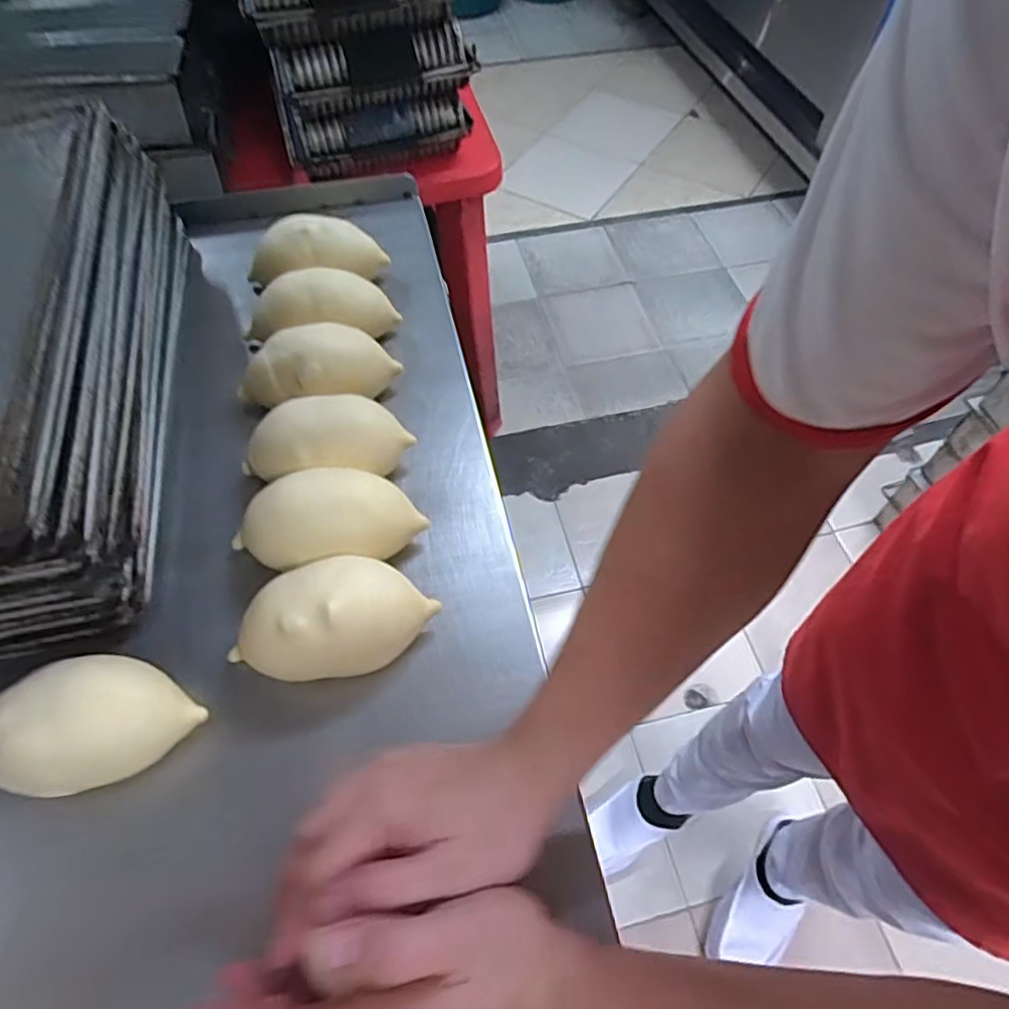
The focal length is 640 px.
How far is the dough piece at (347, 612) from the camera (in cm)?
42.0
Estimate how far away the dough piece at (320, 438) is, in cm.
50.4
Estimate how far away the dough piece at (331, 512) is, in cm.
46.0
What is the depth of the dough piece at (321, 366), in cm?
54.9
